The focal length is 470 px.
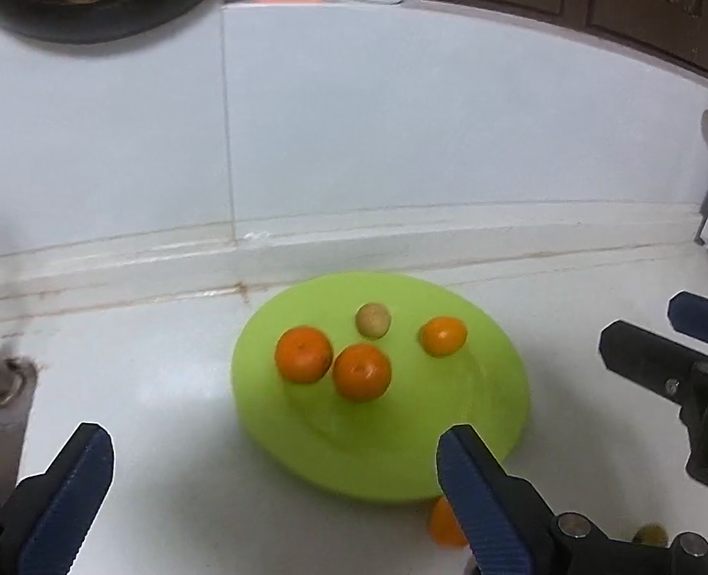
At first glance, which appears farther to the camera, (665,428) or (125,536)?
(665,428)

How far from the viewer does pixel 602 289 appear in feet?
1.553

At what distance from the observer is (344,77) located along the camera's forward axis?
1.112 feet

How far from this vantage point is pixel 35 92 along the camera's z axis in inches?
10.26

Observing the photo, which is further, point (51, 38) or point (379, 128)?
point (379, 128)

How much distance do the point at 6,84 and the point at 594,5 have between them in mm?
588

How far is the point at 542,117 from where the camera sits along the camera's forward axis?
1.363 feet

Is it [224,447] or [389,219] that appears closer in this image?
[224,447]

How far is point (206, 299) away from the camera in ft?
1.303

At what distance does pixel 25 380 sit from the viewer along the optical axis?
0.298 metres

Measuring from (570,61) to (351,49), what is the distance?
0.738 feet

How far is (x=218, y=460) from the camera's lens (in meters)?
0.274

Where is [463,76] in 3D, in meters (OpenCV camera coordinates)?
(0.100, -0.179, 0.368)

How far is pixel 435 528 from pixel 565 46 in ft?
1.368

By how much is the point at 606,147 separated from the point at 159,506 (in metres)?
0.546

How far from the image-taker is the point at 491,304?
1.410 ft

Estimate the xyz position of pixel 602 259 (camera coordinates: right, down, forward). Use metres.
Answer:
(0.310, -0.036, 0.524)
